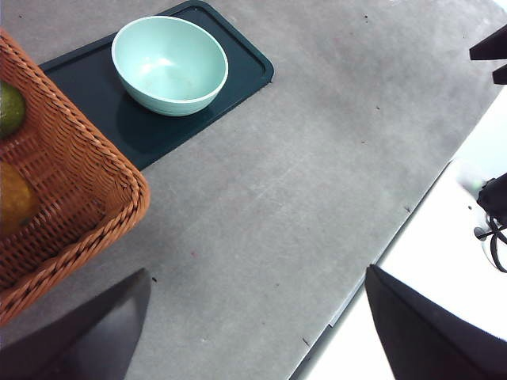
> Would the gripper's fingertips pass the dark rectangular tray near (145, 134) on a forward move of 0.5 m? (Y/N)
Y
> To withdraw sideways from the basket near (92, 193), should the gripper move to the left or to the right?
right
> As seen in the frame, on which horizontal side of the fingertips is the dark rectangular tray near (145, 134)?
left
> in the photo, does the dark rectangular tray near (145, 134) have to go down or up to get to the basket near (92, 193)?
down
